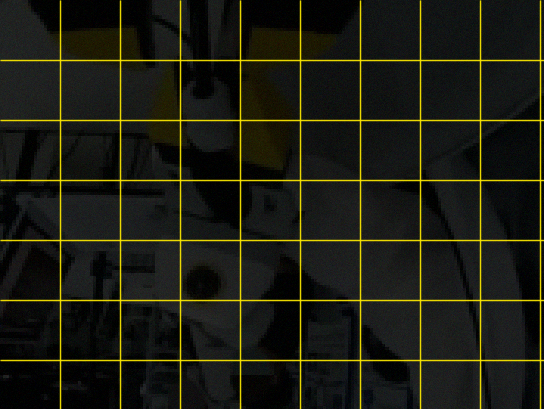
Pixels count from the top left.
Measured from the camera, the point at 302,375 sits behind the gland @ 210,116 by 323.8 centimetres.
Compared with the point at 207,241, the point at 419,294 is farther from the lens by 8.6 centimetres.
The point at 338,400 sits 263.7 centimetres from the camera.
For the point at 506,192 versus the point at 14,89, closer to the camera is the point at 506,192.
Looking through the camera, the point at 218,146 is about 16.9 centimetres away.
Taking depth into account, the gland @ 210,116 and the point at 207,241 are 11.2 centimetres apart.
